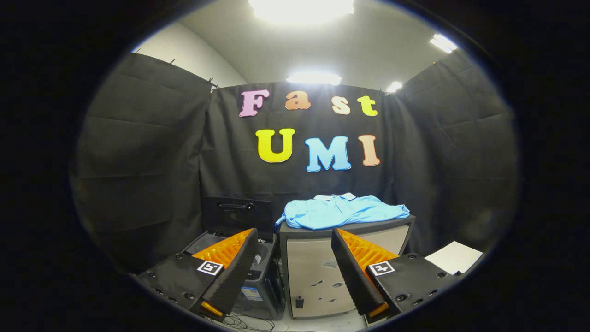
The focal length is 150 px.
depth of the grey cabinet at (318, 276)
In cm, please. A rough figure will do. Close to 36 centimeters.
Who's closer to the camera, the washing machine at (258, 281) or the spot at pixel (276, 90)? The washing machine at (258, 281) is nearer the lens.
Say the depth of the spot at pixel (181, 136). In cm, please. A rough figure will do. Roughly 84 centimeters from the viewpoint.
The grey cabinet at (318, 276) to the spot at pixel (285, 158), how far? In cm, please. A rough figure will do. It comes to 98 centimeters.
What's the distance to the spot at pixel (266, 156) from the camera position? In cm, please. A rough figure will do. It's about 118 centimeters away.
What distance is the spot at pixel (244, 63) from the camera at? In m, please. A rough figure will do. 1.87 meters.
